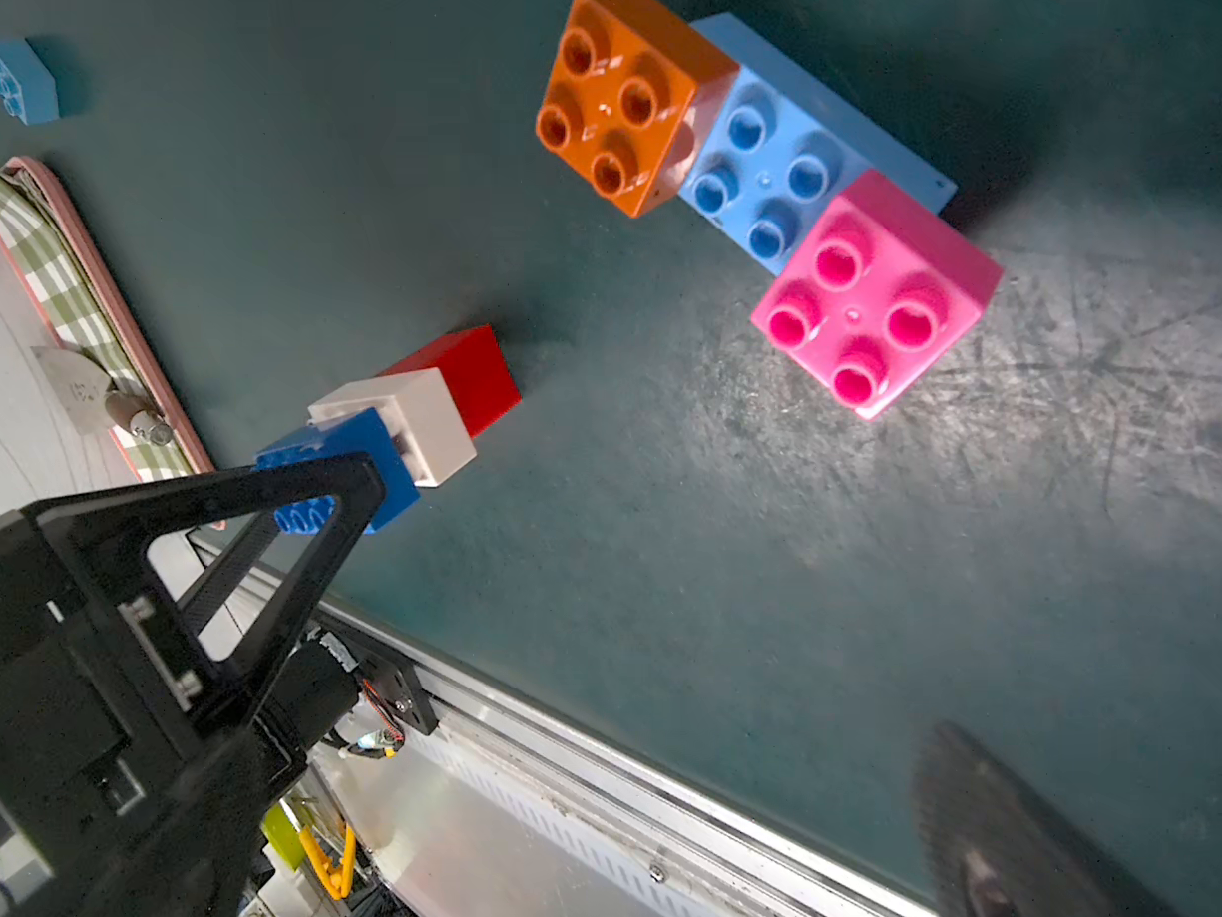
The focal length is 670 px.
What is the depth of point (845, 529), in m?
0.200
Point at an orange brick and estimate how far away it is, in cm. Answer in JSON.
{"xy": [638, 80], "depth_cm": 13.1}
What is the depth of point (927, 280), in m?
0.119
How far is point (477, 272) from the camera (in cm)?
25.1
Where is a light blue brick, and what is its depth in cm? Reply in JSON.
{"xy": [791, 146], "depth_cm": 14.3}
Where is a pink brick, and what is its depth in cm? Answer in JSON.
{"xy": [885, 287], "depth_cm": 12.4}
